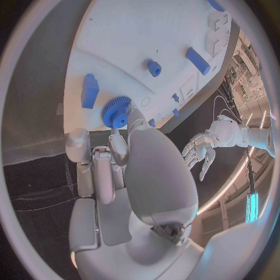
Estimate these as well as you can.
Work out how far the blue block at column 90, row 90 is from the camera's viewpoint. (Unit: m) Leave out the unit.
0.057
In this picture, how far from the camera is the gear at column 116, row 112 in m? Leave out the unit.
0.118
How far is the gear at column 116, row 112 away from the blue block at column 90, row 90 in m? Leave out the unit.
0.062
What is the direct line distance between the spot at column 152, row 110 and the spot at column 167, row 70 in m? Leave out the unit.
0.109
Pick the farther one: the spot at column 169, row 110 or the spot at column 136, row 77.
spot at column 169, row 110
